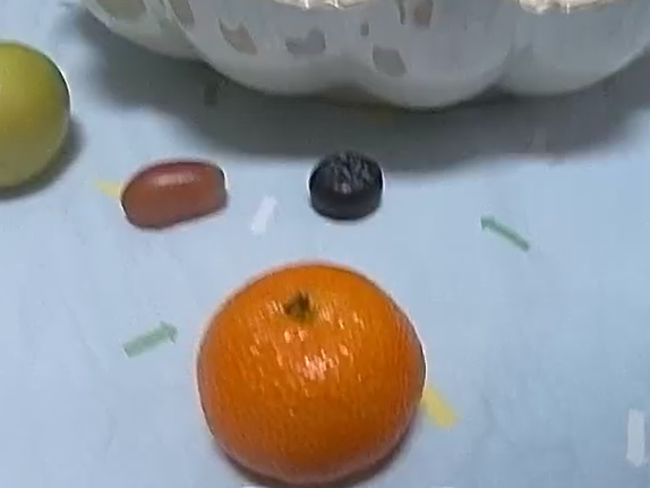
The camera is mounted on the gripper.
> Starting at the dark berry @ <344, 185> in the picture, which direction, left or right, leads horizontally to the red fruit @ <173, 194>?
left
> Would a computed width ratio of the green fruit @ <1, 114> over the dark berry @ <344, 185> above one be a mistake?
no
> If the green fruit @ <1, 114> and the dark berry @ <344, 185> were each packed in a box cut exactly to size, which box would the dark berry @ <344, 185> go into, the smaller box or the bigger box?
the smaller box
